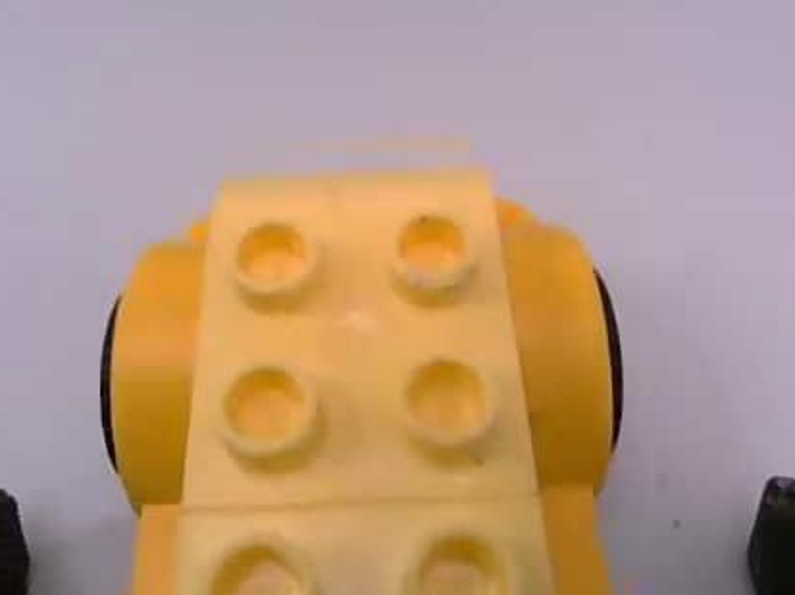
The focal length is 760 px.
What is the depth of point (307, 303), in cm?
7.7
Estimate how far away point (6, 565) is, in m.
0.092
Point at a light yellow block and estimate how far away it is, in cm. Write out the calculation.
Pixel: (345, 282)
Edges: (199, 346), (513, 331)
Apparent size = sqrt((513 - 199)^2 + (346 - 331)^2) = 314 px
Actual size: about 3.1 cm
Depth = focal length * actual size / apparent size = 760 * 3.1 / 314 = 7.5 cm
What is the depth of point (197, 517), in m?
0.066
